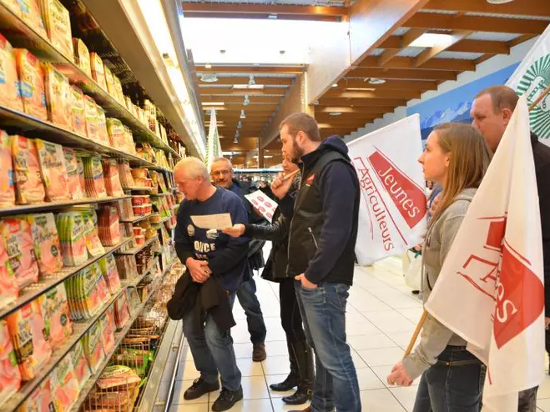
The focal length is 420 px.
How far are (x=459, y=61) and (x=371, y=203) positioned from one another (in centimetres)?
737

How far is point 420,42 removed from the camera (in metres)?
6.99

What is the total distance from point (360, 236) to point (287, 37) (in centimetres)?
556

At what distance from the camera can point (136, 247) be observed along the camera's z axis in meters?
2.90

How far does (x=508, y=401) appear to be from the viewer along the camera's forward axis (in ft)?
4.10

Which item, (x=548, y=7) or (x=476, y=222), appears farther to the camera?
(x=548, y=7)

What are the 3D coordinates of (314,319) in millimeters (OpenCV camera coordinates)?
(201, 583, 2152)

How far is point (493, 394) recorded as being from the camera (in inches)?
48.6

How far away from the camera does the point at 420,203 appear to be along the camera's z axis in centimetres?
278

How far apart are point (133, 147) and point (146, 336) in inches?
52.7

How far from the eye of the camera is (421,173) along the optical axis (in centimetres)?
276

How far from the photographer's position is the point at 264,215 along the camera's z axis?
3126mm

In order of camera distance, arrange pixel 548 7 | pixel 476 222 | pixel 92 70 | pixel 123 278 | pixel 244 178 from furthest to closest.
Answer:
pixel 244 178 → pixel 548 7 → pixel 123 278 → pixel 92 70 → pixel 476 222

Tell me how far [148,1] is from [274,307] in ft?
12.8

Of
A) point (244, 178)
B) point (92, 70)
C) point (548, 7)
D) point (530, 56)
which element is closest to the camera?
point (92, 70)

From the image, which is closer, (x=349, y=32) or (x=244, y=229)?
(x=244, y=229)

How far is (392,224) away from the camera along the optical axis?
9.04 feet

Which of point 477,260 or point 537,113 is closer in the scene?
point 477,260

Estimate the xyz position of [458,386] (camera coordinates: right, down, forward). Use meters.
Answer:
(0.63, 0.62, 1.44)

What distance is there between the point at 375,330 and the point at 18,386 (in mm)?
3703

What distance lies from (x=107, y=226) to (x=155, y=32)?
53.2 inches

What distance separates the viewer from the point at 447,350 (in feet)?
4.78

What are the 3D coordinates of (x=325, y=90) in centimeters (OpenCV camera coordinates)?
(79, -182, 662)
